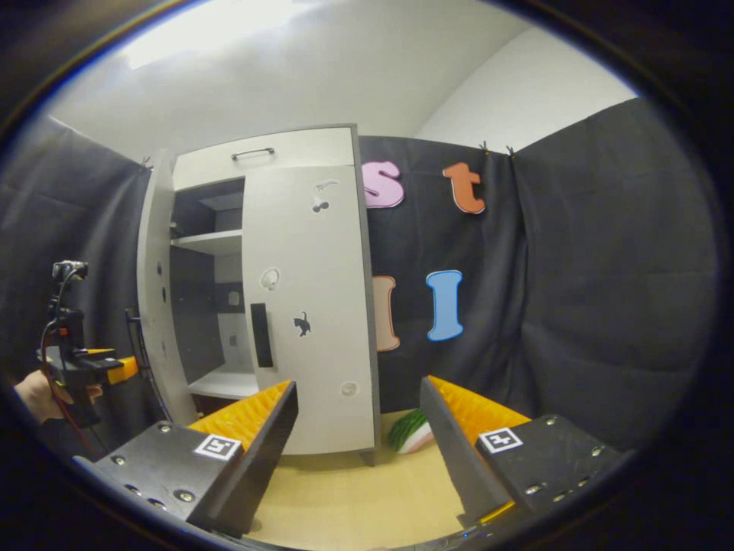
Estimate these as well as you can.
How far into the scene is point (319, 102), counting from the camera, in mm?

1716mm

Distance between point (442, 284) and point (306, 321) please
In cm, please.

61cm

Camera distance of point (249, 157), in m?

0.51m

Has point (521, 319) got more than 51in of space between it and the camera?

no

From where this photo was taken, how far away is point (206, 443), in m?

0.06m

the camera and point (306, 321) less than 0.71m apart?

yes

